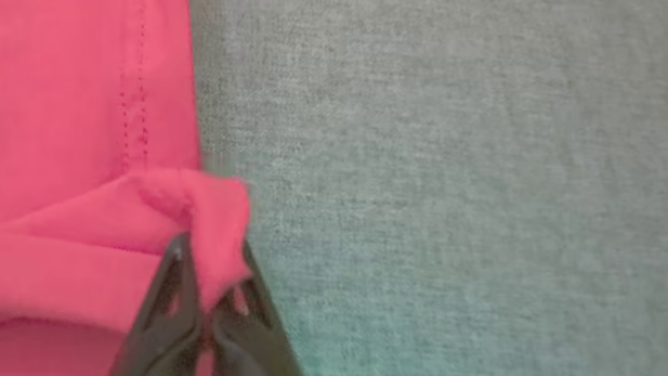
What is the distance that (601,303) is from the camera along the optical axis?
0.146 meters

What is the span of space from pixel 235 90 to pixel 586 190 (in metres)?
0.095

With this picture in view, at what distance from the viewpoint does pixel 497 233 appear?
0.145 m

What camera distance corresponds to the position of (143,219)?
112mm

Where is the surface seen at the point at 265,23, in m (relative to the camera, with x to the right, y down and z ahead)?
(-0.019, -0.046, 0.151)

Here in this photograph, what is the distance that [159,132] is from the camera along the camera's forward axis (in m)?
0.123

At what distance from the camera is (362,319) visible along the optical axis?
0.128 metres

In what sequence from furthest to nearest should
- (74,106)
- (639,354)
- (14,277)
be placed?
(639,354), (74,106), (14,277)

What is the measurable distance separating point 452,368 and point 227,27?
104 millimetres

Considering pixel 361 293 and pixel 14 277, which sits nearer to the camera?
pixel 14 277

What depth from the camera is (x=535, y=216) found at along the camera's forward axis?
15.0 cm

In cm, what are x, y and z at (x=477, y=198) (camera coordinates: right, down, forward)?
(3.5, 0.3, 14.7)

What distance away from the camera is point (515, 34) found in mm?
172

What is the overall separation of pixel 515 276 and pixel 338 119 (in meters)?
0.058

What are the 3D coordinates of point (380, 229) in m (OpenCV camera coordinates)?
(0.011, 0.010, 0.137)

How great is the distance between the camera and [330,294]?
0.420ft

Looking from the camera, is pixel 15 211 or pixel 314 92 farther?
pixel 314 92

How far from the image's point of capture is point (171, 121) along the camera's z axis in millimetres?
125

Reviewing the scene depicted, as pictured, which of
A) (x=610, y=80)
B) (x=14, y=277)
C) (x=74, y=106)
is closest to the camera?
(x=14, y=277)

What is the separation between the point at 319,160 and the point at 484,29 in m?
0.067

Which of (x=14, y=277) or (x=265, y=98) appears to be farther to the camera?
(x=265, y=98)

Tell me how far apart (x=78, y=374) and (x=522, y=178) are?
12.0 cm
